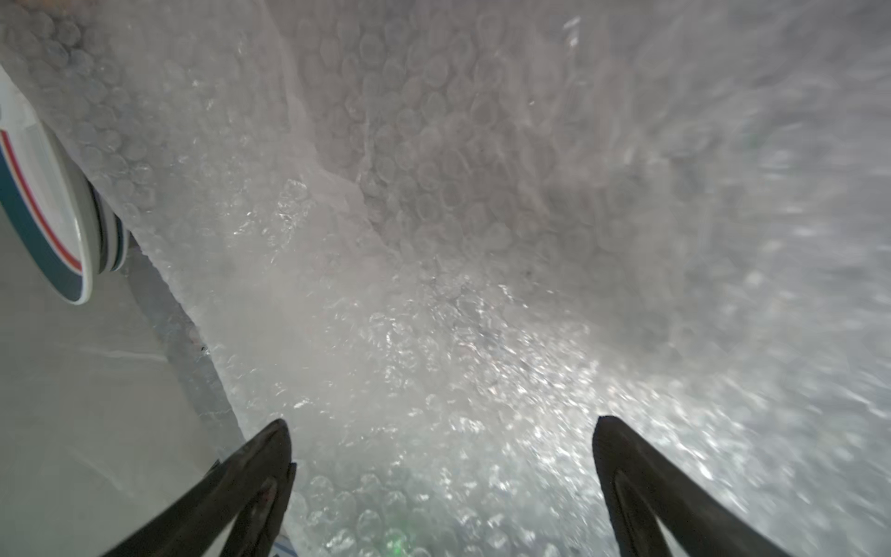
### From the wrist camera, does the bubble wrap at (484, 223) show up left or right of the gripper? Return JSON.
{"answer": "right"}

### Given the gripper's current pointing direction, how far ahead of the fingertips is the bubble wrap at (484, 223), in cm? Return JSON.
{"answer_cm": 5.4}

